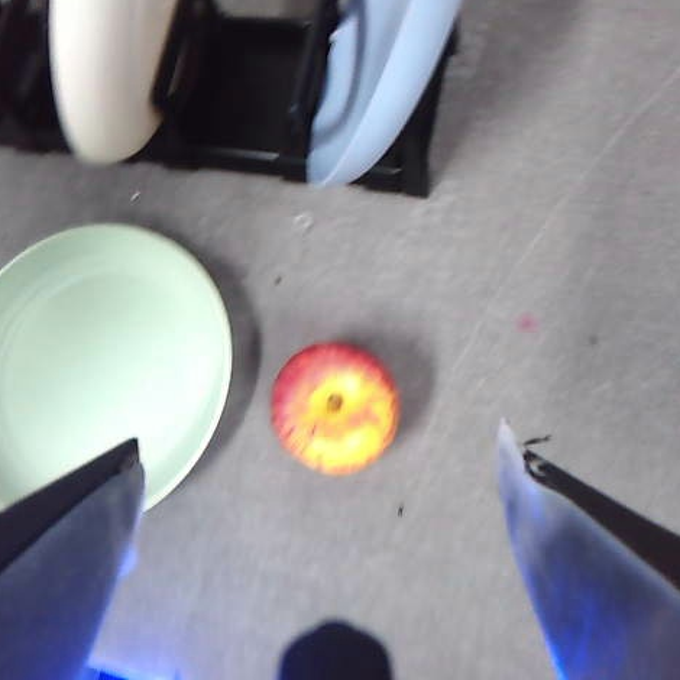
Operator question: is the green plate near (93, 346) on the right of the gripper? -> No.
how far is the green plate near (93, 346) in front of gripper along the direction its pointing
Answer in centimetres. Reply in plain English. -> Depth-wise, along the approach, the green plate near (93, 346) lies in front of the fingers by 29.8 centimetres.
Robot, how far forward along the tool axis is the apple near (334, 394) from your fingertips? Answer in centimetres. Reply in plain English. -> The remaining forward travel before the fingers are even with the apple near (334, 394) is 18.9 centimetres.
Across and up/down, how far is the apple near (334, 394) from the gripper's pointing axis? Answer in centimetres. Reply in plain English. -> The in-plane displacement from the gripper axis to the apple near (334, 394) amounts to 0.5 centimetres right and 8.2 centimetres down.
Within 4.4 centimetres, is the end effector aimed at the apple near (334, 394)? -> No.
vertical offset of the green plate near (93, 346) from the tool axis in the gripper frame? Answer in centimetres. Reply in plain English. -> The gripper's vertical error to the green plate near (93, 346), expressed in its own frame, is 9.9 centimetres down.
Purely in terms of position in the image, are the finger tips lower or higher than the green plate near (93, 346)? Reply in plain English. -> In the image, the finger tips appear lower than the green plate near (93, 346).
